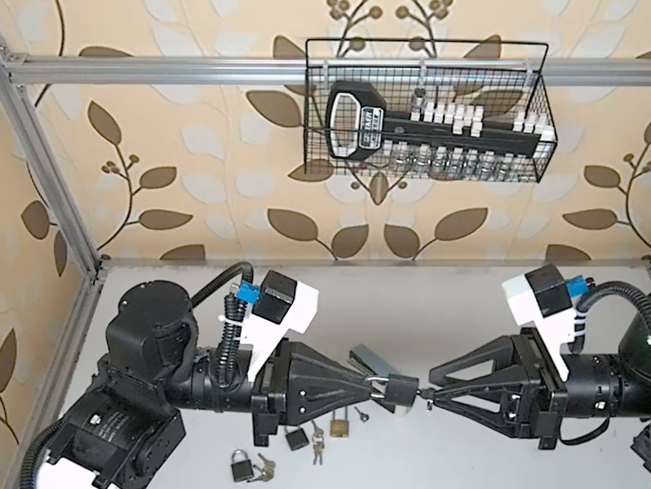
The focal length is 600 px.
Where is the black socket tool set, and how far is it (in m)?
(358, 122), 0.858 m
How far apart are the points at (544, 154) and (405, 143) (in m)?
0.199
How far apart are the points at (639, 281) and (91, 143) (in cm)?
107.0
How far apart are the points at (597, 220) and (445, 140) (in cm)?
48.2
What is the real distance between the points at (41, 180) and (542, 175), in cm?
86.7
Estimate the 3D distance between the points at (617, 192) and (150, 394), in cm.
98.3
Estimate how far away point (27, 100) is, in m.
0.995
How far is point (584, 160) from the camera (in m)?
1.078
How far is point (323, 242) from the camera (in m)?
1.235
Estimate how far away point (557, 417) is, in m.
0.487
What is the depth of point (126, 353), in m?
0.468
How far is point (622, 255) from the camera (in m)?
1.253
